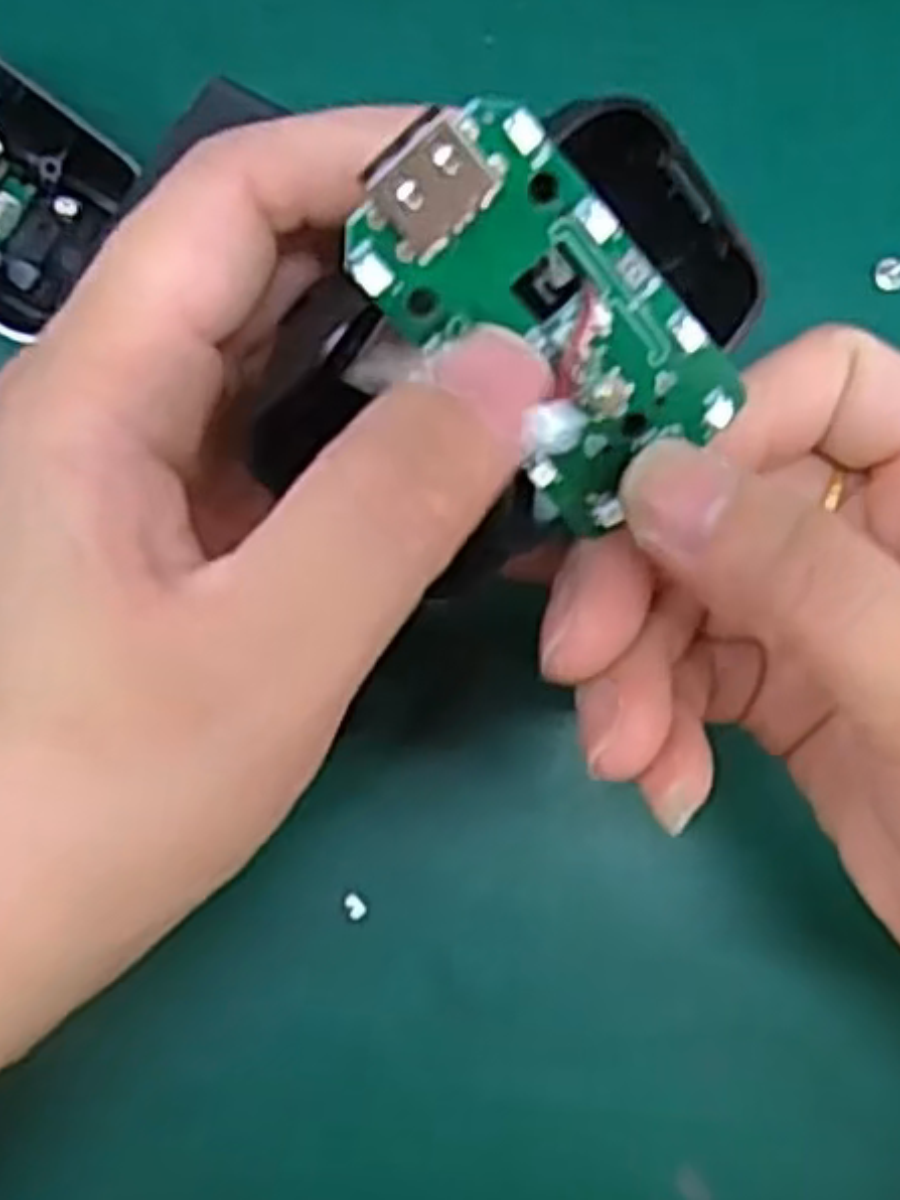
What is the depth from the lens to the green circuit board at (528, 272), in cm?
17.0
